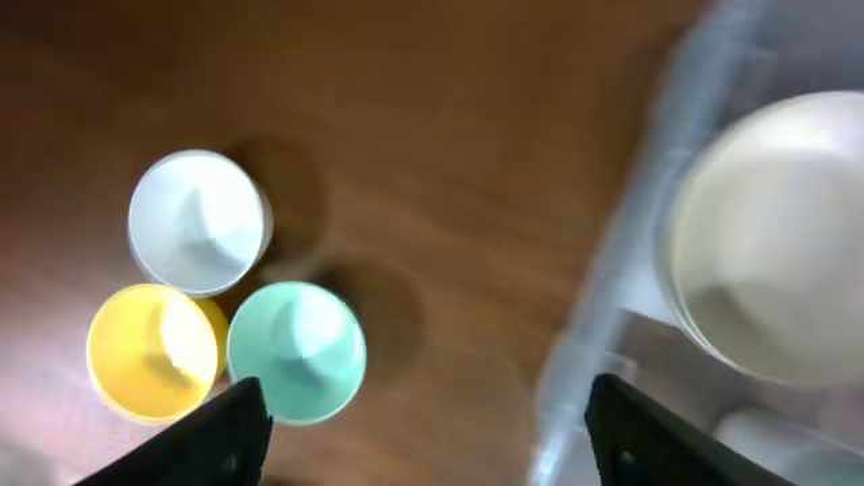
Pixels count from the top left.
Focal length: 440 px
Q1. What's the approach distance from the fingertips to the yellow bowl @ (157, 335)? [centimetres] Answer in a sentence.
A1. Ignoring sideways offset, the yellow bowl is ahead of the fingertips along the gripper's axis by 26.6 centimeters.

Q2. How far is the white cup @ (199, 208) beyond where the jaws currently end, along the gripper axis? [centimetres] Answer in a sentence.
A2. The forward distance from the fingertips along the approach axis to the white cup @ (199, 208) is 31.1 centimeters.

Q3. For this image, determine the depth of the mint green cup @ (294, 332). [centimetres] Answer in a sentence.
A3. Relative to the camera, the mint green cup @ (294, 332) sits at a depth of 41.1 centimeters.

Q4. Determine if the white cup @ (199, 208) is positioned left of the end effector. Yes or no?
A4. Yes.

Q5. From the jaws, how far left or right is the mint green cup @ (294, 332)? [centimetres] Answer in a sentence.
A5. The sideways correction needed to align the end effector with the mint green cup @ (294, 332) is 13.0 centimeters left.

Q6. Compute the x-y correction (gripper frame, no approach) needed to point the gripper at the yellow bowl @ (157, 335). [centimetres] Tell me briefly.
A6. Move the gripper 26.7 centimeters left and 19.1 centimeters down.

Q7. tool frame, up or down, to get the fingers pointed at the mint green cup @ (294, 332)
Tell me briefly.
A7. Shift down.

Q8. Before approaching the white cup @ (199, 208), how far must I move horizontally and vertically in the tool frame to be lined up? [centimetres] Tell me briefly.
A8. Move the gripper 22.0 centimeters left and 7.7 centimeters down.

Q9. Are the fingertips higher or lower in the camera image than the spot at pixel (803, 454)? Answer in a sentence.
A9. The fingertips are higher in the camera image.

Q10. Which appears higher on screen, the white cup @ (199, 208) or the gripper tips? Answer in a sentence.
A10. The white cup @ (199, 208) is higher in the photo.

